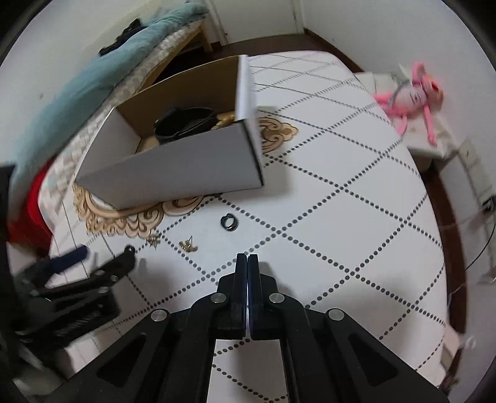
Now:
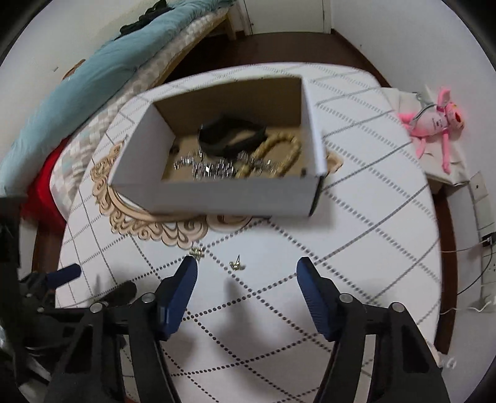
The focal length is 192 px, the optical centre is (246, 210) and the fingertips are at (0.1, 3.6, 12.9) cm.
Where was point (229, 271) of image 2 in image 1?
[183, 253]
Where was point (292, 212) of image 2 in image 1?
[240, 182]
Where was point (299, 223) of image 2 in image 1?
[252, 195]
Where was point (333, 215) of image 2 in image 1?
[290, 182]
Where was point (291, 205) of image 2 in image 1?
[234, 172]
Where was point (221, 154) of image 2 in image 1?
[172, 140]
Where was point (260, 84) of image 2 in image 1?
[203, 70]
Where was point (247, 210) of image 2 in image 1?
[195, 186]
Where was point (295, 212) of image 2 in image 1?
[243, 181]
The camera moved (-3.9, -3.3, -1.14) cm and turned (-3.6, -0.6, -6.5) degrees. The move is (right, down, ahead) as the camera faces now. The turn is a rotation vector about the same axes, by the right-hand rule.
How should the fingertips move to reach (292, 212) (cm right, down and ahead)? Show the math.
In image 1: (240, 182)
Lens distortion: small
With the camera's turn undone = (240, 182) rotated by (3.6, 0.6, 6.5) degrees = (246, 169)
Disparity in x = 246 - 292 = -46 px
Pixels from centre = 246 - 246 = 0 px
Depth = (focal length * move right - pixels from centre * move ahead) / disparity = (192 * (-3.9) - 0 * (-1.14)) / (-46) = (-748.8 - 0) / (-46) = -748.8 / (-46) = 16.3 cm
Right of the camera = (x - centre x) * depth / focal length = (292 - 246) * 16.3 / 192 = 3.9 cm
Down from the camera = (y - centre y) * depth / focal length = (212 - 210) * 16.3 / 192 = 0.2 cm
Offset = (right, down, depth) - fingertips = (3.9, 0.2, 16.3) - (0.1, 3.6, 12.9) = (3.8, -3.4, 3.4) cm
Is that point where the fingertips would close? no
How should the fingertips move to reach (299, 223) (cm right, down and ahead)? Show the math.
In image 1: (252, 195)
Lens distortion: small
With the camera's turn undone = (252, 195) rotated by (3.6, 0.6, 6.5) degrees = (256, 184)
Disparity in x = 256 - 299 = -43 px
Pixels from centre = 256 - 246 = 10 px
Depth = (focal length * move right - pixels from centre * move ahead) / disparity = (192 * (-3.9) - 10 * (-1.14)) / (-43) = (-748.8 - (-11.4)) / (-43) = -737.4 / (-43) = 17.1 cm
Right of the camera ~ 4.9 cm
Down from the camera ~ 1.2 cm
Offset = (right, down, depth) - fingertips = (4.9, 1.2, 17.1) - (0.1, 3.6, 12.9) = (4.8, -2.4, 4.2) cm
Is that point where the fingertips would close? no
